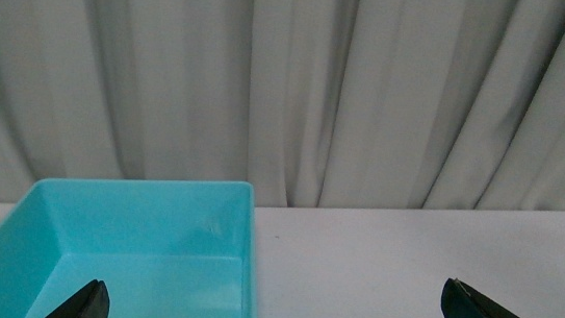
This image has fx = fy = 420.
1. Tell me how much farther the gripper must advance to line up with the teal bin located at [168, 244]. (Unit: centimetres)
32.6 cm
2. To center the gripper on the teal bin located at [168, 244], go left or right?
left
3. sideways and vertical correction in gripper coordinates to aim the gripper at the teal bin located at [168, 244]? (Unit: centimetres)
left 8.5 cm, down 23.1 cm
